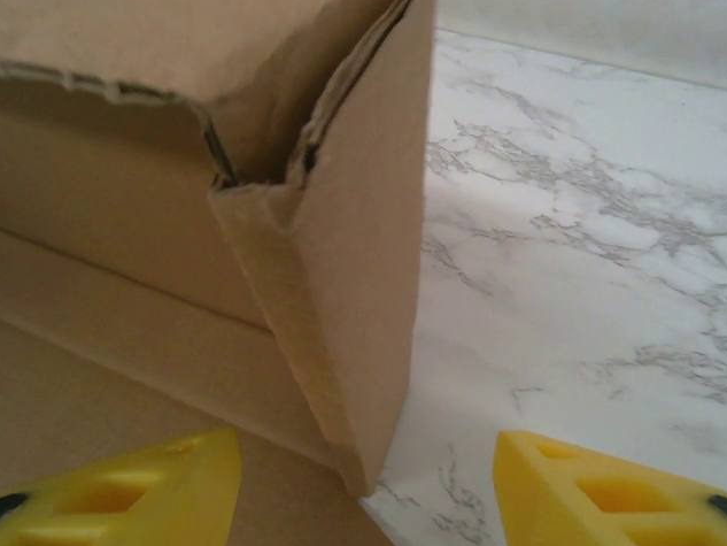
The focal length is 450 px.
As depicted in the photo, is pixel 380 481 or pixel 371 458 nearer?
pixel 371 458

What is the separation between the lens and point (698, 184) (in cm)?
27.0

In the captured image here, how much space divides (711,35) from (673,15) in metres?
0.032

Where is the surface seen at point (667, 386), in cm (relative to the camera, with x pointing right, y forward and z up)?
(13.0, 19.0, -4.8)

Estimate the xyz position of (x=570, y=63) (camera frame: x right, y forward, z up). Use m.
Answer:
(0.167, 0.363, 0.169)

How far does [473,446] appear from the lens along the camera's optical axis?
0.176 meters

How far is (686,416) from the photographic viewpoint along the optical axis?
0.597ft

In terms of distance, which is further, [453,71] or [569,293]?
[453,71]

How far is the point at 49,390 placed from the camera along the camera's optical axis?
0.195m

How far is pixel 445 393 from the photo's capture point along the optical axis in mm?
191

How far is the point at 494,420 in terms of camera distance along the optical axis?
183mm

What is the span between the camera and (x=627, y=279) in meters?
0.226

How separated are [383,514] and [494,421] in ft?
0.188

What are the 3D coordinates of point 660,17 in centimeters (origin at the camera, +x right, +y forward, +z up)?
(23.5, 35.5, 20.2)

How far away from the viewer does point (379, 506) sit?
0.538 feet

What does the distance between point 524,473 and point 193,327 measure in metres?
0.175

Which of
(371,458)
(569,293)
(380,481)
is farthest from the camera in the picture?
(569,293)

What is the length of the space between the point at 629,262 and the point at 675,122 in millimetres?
148

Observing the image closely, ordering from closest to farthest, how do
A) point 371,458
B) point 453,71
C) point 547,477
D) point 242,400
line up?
point 547,477 < point 371,458 < point 242,400 < point 453,71

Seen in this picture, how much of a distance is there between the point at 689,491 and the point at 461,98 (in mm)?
314

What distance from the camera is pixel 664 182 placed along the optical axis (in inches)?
10.70

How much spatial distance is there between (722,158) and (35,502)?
36.8 cm

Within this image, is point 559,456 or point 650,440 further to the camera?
point 650,440
